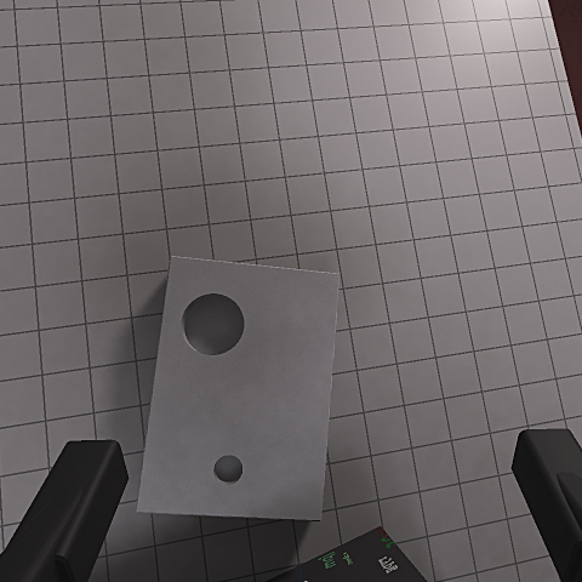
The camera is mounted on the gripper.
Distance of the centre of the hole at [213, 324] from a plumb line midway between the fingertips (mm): 49
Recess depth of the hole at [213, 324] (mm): 10
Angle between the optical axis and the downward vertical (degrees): 10
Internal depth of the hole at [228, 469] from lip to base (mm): 6
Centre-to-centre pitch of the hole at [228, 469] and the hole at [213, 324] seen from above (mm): 59
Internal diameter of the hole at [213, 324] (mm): 26
